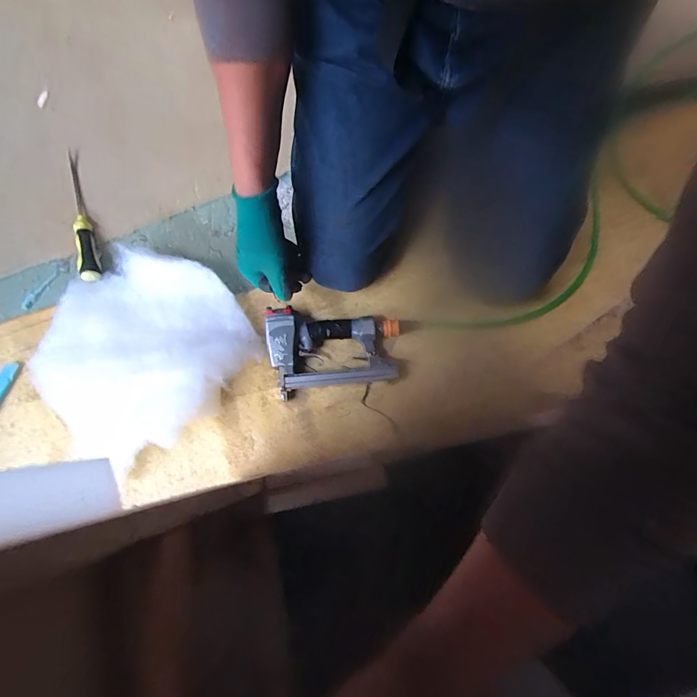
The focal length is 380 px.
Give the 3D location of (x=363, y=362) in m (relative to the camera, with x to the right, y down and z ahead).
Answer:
(0.024, 0.022, 0.608)

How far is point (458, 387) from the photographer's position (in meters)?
0.582

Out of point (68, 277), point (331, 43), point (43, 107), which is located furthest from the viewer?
point (43, 107)

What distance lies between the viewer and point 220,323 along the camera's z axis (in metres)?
0.597

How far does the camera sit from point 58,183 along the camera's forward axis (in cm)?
67.0

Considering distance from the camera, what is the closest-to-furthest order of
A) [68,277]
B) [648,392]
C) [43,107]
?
[648,392]
[68,277]
[43,107]

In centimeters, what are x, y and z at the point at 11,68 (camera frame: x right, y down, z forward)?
(-62.2, -51.8, 70.2)

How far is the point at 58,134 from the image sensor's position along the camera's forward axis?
0.685 meters

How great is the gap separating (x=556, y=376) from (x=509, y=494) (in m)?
0.393

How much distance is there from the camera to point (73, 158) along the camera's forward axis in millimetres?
662

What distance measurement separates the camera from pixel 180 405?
0.556 metres

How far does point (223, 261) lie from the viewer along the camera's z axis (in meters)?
0.655

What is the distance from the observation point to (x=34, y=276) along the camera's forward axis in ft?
2.084

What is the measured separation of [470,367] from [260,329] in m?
0.339

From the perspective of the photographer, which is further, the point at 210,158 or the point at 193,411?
the point at 210,158

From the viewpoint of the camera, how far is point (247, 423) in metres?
0.580

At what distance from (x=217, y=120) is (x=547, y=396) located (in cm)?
71.2

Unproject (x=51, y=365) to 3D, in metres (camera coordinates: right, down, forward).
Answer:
(-0.443, 0.026, 0.565)

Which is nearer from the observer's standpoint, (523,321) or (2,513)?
(2,513)

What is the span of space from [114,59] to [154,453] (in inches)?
28.33

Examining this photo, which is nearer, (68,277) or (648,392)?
(648,392)

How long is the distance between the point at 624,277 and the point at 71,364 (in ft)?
2.942

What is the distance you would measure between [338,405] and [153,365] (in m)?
0.287
